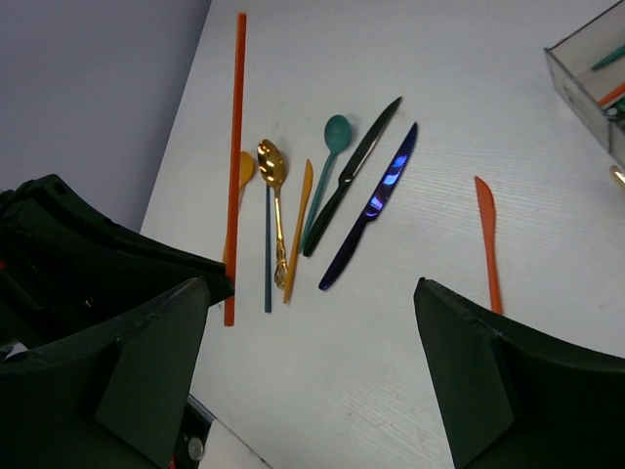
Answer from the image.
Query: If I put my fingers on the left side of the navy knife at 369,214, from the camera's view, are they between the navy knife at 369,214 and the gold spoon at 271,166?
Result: yes
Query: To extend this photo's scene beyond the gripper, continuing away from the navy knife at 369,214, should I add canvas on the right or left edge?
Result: left
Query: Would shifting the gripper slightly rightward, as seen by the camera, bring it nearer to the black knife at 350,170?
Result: yes
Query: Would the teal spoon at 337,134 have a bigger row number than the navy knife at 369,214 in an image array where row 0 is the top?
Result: no
